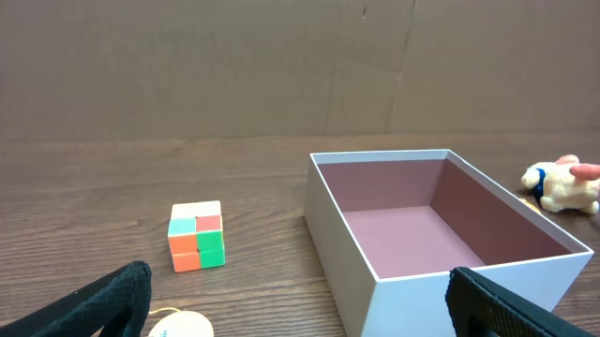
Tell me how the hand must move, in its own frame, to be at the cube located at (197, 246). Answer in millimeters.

Left by 100 millimeters, down by 123 millimeters, forward by 159 millimeters.

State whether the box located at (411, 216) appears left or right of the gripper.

Right.

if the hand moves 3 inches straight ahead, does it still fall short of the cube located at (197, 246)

Yes.

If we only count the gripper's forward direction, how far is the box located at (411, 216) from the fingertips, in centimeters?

About 27.5 centimeters.

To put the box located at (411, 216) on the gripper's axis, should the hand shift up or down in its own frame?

Down.

